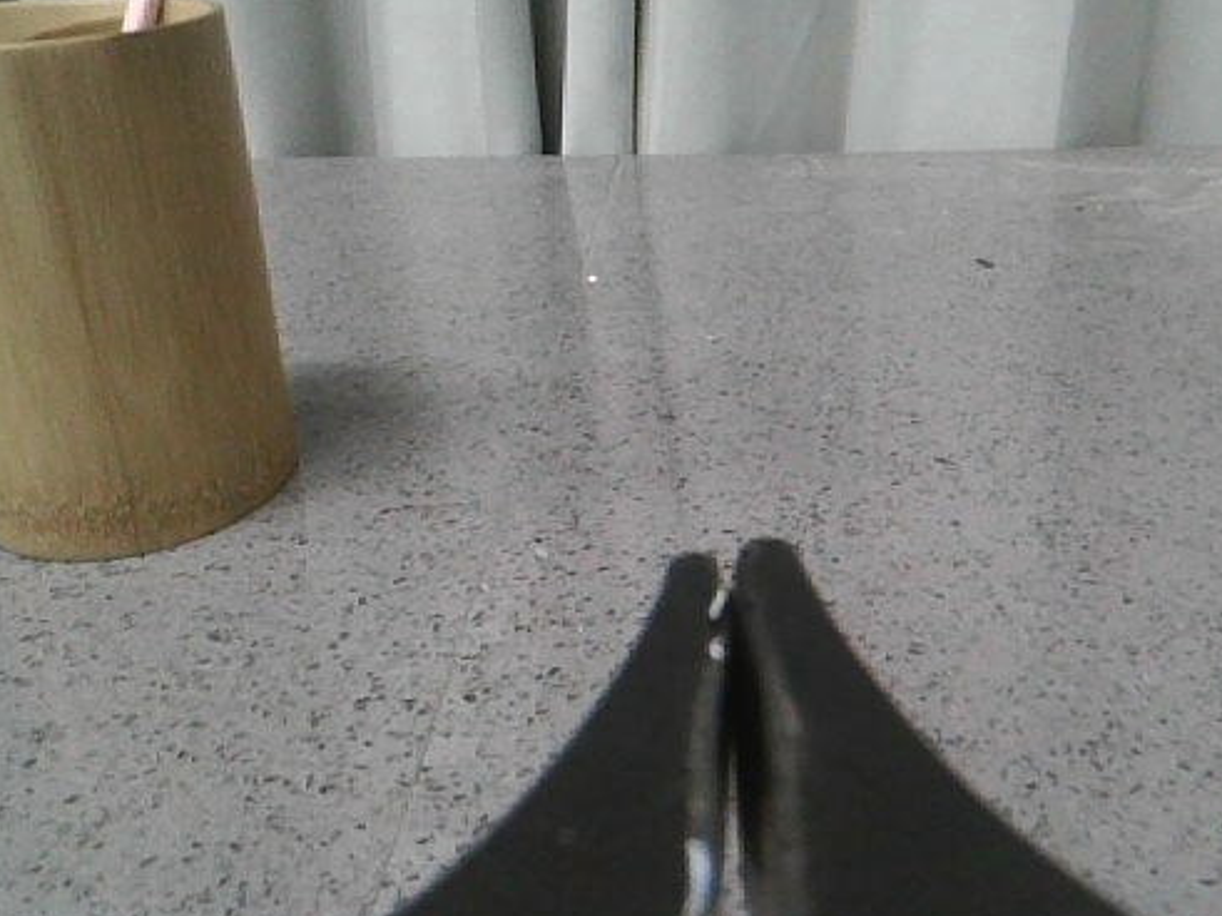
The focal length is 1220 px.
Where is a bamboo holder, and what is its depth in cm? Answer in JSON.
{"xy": [110, 357], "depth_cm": 28.9}
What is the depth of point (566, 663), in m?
0.270
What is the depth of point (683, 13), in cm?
65.7
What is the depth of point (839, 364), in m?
0.415
